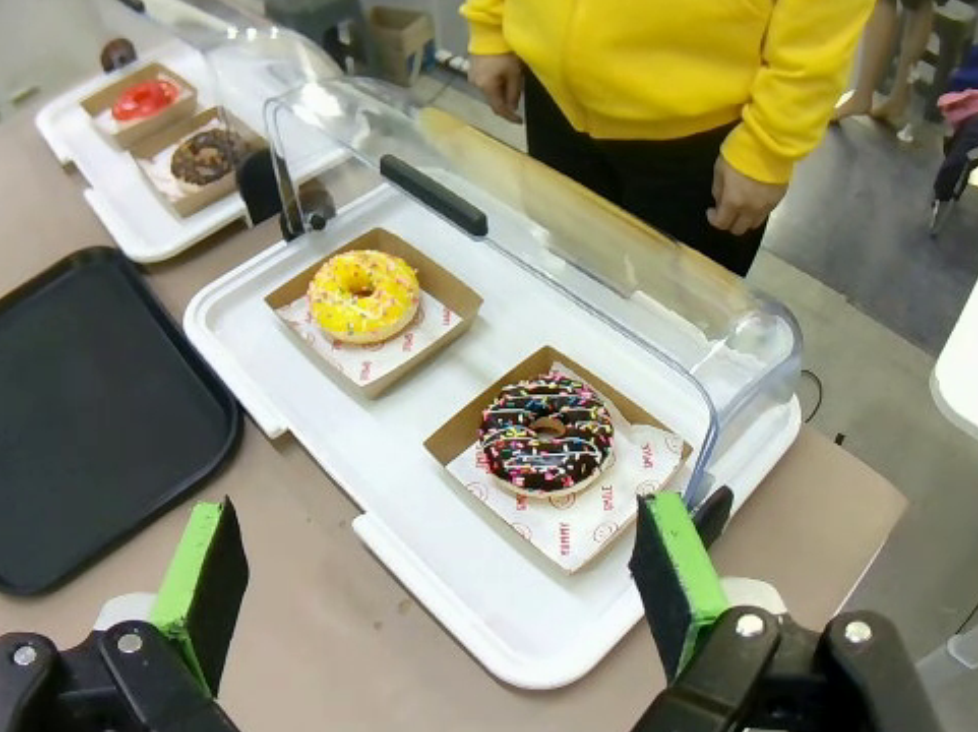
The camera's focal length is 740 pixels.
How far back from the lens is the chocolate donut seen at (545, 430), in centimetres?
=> It's 49.3 centimetres away.
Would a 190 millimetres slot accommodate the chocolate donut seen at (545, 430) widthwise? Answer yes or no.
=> yes
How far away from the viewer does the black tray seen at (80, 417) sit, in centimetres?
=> Its depth is about 56.5 centimetres.
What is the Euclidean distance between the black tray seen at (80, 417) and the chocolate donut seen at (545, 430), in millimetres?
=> Around 399 millimetres, point to point.
